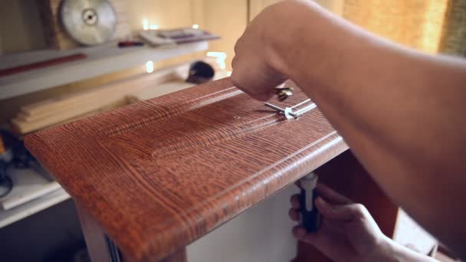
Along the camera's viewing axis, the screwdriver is 35 inches out.
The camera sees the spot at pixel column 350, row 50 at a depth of 23 inches.
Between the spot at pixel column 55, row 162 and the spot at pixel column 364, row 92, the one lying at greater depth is the spot at pixel column 55, row 162.
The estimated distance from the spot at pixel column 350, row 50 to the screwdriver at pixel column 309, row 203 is 14 inches.
